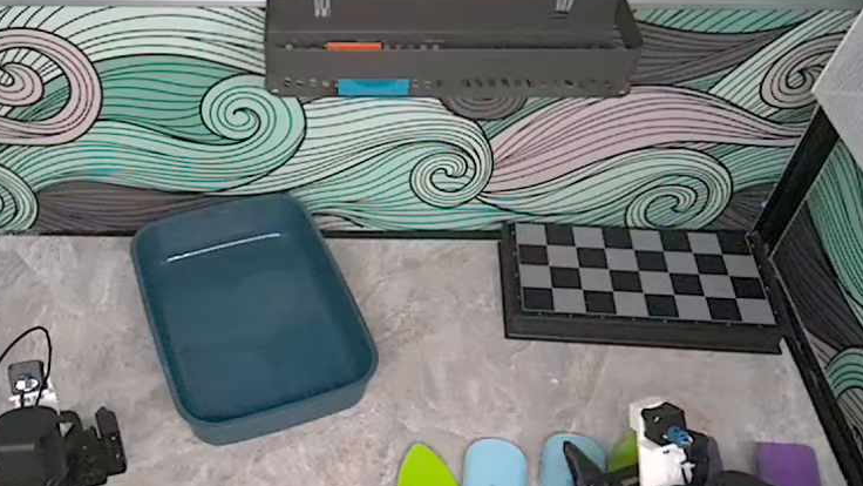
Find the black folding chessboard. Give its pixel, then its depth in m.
(623, 285), 1.125 m
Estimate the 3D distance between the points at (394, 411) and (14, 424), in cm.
46.7
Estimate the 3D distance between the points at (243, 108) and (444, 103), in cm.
26.6
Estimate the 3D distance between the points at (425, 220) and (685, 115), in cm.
37.5
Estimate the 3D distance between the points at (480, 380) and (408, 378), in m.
0.091
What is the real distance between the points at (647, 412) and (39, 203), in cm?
88.3
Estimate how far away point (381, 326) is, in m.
1.134
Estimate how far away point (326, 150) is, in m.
1.173
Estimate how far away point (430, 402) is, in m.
1.053
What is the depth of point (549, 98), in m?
1.113
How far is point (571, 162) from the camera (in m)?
1.191
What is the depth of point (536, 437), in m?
1.022
